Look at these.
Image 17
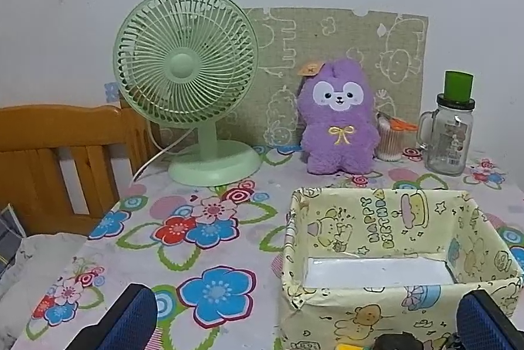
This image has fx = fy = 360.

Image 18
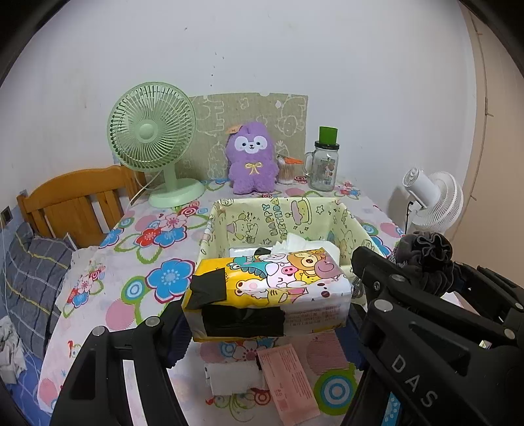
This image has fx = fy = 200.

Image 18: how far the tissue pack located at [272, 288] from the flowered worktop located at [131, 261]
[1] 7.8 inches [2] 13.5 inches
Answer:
2
